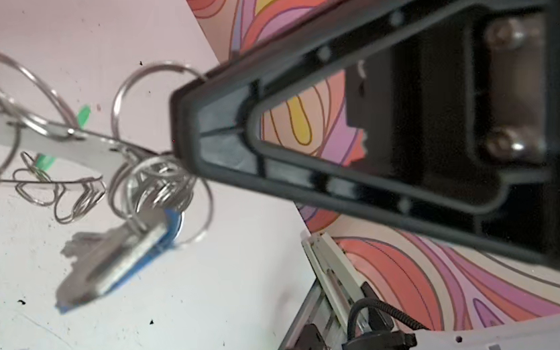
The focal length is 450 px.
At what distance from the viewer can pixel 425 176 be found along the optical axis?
121 millimetres

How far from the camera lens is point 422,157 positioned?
0.404 ft

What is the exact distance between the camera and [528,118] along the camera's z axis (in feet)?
0.36

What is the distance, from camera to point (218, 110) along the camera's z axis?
89 millimetres

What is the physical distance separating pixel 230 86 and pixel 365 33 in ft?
0.10

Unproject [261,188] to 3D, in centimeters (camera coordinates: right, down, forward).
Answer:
(-0.5, 0.2, 9.5)

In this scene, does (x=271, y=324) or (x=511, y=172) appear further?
(x=271, y=324)

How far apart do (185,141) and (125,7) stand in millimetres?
541

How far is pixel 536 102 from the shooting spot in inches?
4.19

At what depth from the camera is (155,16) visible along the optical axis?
1.989 feet

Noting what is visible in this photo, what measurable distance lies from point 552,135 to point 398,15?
0.126 ft

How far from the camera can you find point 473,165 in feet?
0.37

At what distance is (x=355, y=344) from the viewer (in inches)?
19.22

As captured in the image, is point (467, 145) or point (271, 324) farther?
point (271, 324)

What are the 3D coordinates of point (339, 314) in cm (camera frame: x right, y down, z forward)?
(7.1, 17.9, 70.1)

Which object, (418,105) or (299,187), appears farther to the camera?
(418,105)

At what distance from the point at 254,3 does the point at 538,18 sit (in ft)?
2.33
